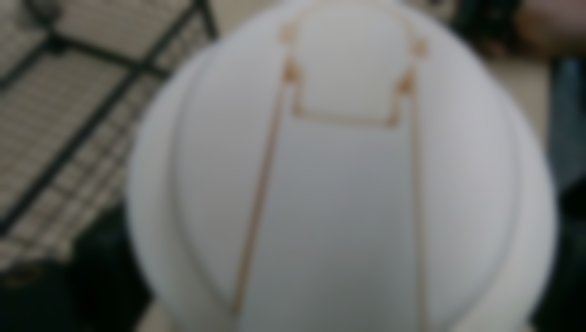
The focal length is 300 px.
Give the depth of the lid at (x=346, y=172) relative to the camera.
~57 mm

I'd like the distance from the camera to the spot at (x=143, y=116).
~268 mm

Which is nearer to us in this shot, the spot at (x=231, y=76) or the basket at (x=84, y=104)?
the spot at (x=231, y=76)

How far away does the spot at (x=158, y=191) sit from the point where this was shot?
~66 mm

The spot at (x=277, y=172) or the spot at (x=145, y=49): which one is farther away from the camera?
the spot at (x=145, y=49)

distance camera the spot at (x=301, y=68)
~69 mm

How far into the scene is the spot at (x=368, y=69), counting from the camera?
~68 mm

